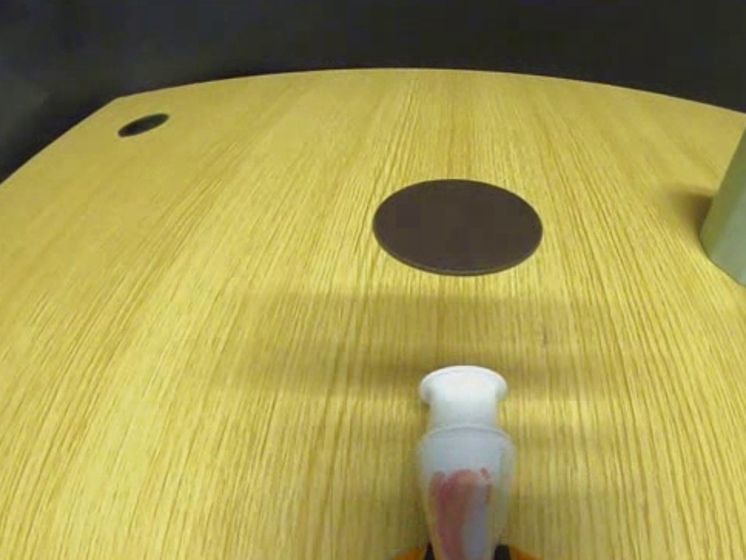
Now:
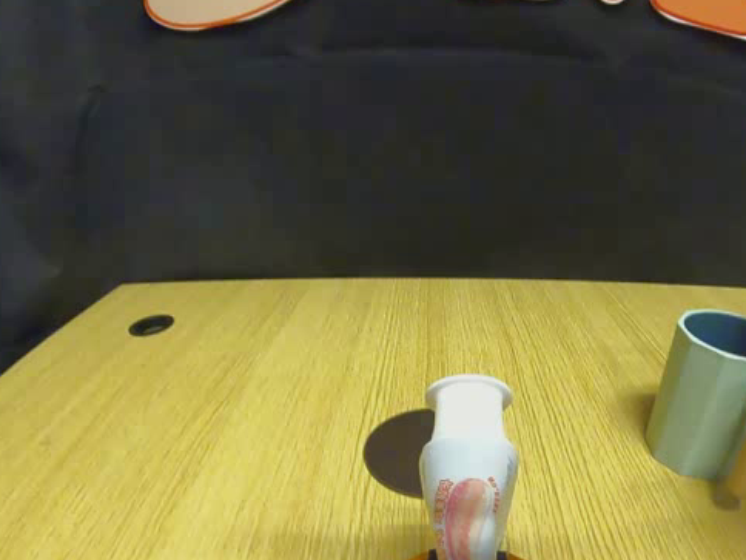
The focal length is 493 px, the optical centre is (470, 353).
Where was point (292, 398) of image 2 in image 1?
[293, 176]
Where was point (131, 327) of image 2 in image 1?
[121, 130]
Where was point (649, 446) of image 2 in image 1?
[705, 249]
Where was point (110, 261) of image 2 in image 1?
[102, 78]
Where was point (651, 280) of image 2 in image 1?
[695, 97]
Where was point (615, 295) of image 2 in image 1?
[660, 108]
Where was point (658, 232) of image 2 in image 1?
[712, 53]
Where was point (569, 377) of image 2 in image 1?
[612, 171]
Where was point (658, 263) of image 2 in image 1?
[709, 84]
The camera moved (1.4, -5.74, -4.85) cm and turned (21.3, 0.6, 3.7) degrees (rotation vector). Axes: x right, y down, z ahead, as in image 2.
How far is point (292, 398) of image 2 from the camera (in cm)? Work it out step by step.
In image 1: (293, 176)
Lens distortion: too large to triangulate
Depth ≈ 42.0 cm
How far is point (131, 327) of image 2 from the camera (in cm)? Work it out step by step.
In image 1: (121, 130)
Lens distortion: too large to triangulate
Depth ≈ 51.8 cm
